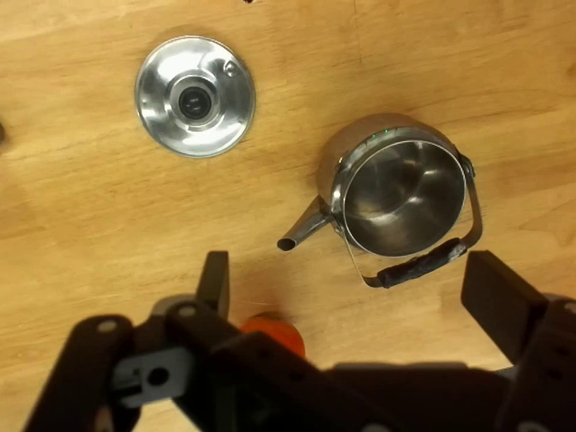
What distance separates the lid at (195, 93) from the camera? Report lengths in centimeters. 33.2 centimeters
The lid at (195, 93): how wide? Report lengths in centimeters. 9.3 centimeters
